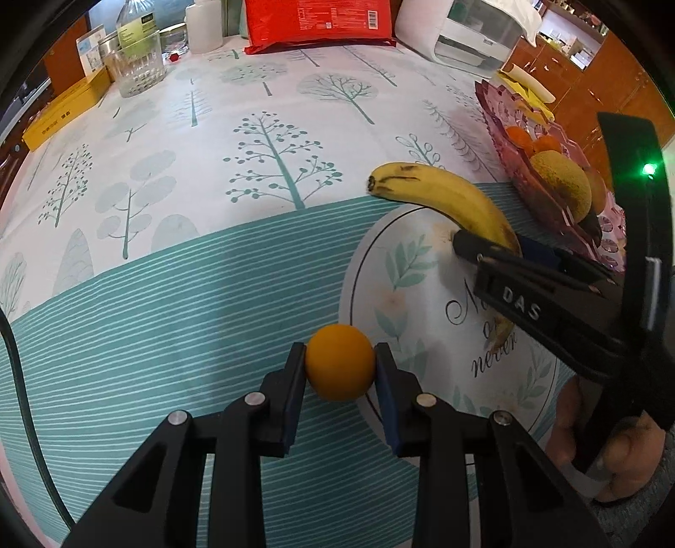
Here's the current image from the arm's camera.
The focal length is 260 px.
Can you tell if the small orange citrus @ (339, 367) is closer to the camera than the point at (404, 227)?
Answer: Yes
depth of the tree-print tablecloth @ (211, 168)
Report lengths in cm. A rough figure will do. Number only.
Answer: 17
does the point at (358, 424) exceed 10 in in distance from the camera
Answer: No
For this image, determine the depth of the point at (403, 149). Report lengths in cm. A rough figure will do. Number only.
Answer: 21
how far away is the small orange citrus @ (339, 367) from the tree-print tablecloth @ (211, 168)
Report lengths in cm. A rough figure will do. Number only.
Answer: 17
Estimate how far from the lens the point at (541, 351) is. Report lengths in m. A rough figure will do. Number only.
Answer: 0.16
